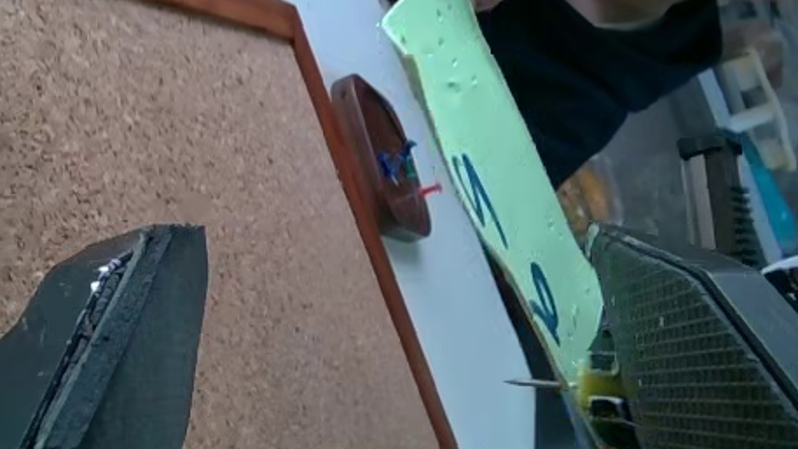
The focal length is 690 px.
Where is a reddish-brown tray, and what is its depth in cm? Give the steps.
Pixel: (378, 151)
Endpoints: (354, 74), (416, 240)
Size in pixels = sqrt((416 - 354)^2 + (240 - 74)^2) = 177 px
Physical size: about 9.8 cm
Distance from the camera = focal length * physical size / size in pixels = 690 * 9.8 / 177 = 38.2 cm
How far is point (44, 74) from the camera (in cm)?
13.9
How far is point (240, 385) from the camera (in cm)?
16.6
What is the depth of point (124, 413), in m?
0.066
